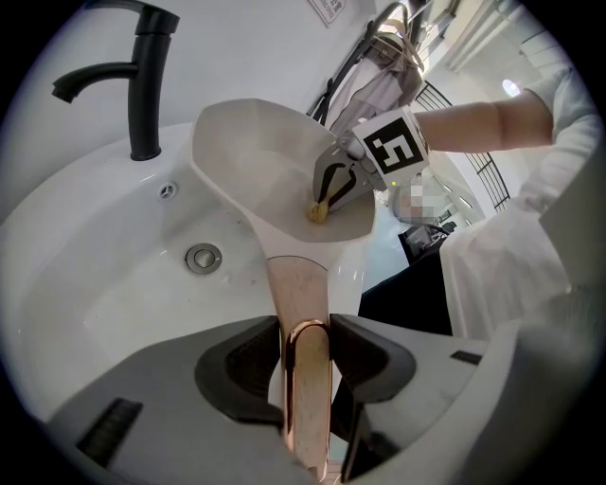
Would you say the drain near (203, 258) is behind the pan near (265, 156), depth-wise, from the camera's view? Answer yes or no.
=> no
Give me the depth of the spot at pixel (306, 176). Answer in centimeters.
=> 30.2 centimeters
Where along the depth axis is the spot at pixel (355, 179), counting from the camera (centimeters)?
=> 20.8 centimeters
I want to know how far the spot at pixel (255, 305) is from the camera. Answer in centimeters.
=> 21.2 centimeters
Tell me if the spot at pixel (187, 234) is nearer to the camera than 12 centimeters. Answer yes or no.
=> no
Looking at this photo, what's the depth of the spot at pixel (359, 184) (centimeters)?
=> 20.9 centimeters
